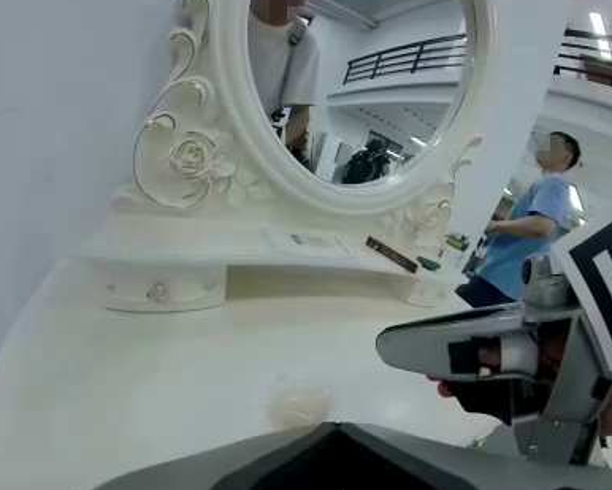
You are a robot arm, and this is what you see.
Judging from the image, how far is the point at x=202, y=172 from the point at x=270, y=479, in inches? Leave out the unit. 14.7
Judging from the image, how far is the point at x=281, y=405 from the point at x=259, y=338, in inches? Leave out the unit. 4.0
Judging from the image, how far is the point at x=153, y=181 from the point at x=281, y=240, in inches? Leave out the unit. 8.2
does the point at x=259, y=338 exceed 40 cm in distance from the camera no
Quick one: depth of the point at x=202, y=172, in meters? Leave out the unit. 0.348
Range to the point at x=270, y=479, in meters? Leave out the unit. 0.049
